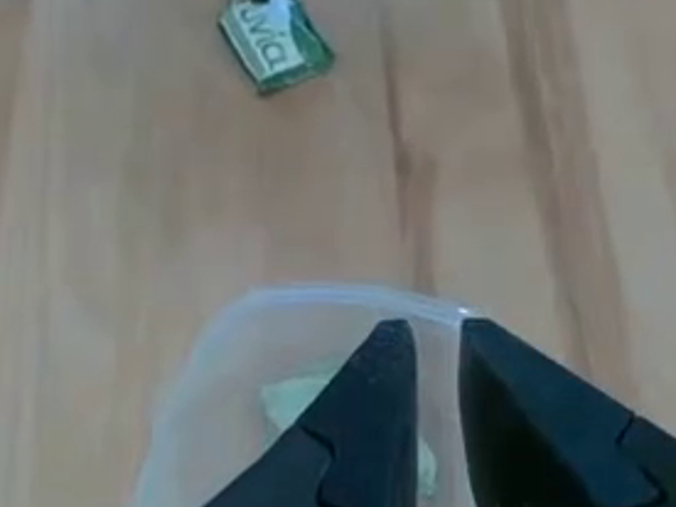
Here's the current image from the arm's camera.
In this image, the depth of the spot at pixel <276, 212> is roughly 27.6 cm.
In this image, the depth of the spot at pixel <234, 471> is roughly 24.2 cm.
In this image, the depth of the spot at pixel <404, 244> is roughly 26.9 cm.
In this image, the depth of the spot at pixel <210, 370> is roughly 25.4 cm.
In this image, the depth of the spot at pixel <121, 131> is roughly 29.2 cm.
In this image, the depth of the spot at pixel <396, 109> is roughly 29.1 cm.
